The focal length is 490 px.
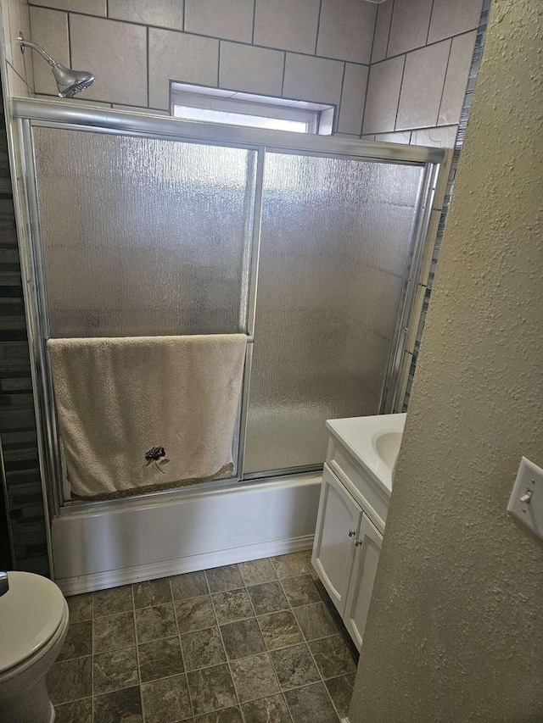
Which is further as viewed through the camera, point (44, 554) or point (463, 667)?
point (44, 554)

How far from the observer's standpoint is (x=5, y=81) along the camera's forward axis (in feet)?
3.99

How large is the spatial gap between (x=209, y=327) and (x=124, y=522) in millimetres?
786

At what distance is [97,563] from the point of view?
181cm

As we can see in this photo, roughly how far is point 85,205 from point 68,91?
1.53 feet

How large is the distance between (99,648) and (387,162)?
1.92 metres

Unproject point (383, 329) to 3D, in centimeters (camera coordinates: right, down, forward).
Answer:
(44, -13, 192)

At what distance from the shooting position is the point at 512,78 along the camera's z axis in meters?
0.69

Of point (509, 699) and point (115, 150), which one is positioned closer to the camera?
point (509, 699)

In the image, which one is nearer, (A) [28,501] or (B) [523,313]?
(B) [523,313]

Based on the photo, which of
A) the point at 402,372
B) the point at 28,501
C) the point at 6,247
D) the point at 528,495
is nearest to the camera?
the point at 528,495

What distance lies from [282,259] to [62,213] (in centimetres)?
70

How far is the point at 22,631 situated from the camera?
1.24 metres

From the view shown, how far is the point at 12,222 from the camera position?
4.35 ft

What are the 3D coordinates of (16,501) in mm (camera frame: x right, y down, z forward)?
(-836, 459, 1600)

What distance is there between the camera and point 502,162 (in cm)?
72

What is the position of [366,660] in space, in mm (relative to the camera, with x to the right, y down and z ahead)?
(236, 747, 1217)

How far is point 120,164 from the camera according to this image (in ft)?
4.63

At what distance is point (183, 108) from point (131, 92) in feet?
0.93

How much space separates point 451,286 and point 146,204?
3.27ft

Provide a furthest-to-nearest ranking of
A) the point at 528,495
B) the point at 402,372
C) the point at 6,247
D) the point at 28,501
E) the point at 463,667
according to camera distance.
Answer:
1. the point at 402,372
2. the point at 28,501
3. the point at 6,247
4. the point at 463,667
5. the point at 528,495

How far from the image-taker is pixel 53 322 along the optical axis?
58.5 inches

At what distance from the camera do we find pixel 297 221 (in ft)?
5.43
